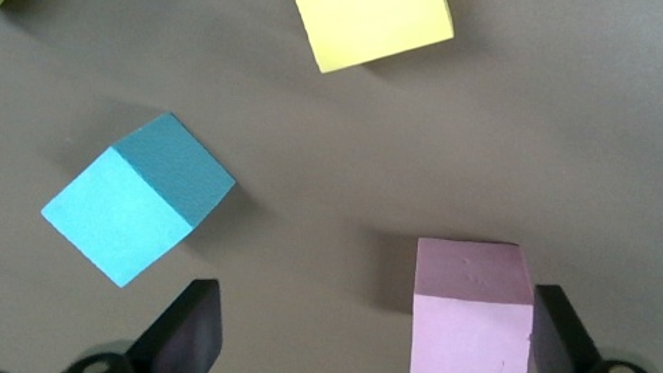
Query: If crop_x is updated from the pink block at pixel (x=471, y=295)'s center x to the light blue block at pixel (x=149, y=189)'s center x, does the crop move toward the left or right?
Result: left
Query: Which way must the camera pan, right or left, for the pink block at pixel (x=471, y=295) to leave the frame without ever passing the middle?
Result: left
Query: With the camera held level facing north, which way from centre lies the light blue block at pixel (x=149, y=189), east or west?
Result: west
